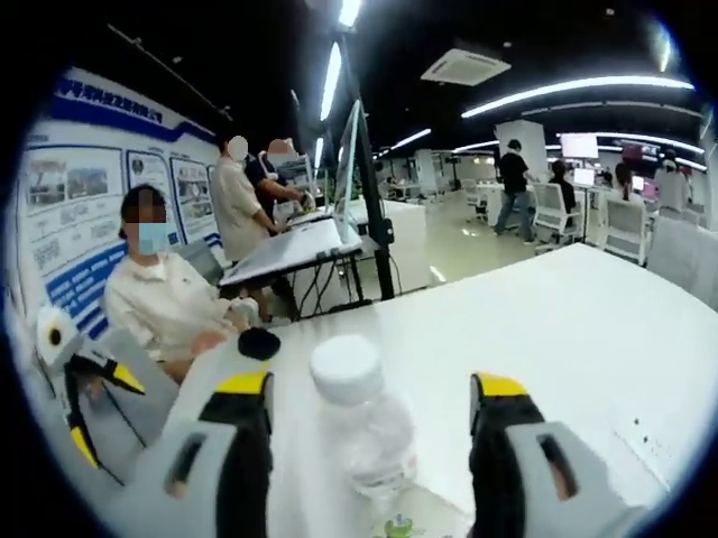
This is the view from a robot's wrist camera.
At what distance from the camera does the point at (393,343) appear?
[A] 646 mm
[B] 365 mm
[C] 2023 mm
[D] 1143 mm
B
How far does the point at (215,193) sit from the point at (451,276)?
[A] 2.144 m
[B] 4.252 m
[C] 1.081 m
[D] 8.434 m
A
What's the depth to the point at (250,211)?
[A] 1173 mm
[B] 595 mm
A
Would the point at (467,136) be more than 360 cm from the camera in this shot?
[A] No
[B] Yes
B
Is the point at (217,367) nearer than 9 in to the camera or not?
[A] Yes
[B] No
B
